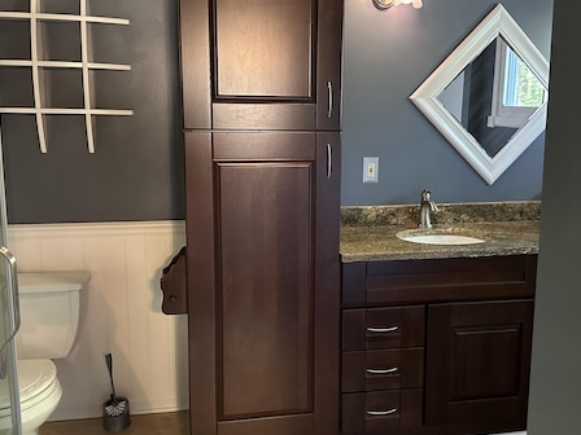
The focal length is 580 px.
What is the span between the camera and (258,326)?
7.82 ft

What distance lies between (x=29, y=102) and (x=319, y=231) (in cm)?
143

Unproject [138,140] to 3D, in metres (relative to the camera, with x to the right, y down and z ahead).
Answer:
(-0.71, -0.36, 2.73)

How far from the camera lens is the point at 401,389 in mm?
2511

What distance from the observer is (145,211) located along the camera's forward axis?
9.14 feet

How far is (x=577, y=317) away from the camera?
31.5 inches

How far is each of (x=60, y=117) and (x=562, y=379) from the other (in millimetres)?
2407

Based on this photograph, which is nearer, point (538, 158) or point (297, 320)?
point (297, 320)

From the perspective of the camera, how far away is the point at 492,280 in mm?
2495

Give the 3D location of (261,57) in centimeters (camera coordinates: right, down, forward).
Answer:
(-11, -61, 221)

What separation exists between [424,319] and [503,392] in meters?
0.54

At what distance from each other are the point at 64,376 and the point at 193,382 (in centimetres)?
86

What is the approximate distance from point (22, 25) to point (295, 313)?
1724 millimetres

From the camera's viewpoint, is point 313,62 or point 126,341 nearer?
point 313,62

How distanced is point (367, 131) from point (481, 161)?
0.64 metres

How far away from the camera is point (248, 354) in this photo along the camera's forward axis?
94.3 inches

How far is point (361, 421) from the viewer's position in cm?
251

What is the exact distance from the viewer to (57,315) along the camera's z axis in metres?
2.56

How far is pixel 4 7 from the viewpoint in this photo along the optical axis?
256 centimetres

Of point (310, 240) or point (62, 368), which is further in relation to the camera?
point (62, 368)

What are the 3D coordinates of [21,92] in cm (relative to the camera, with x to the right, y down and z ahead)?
(-119, -56, 261)
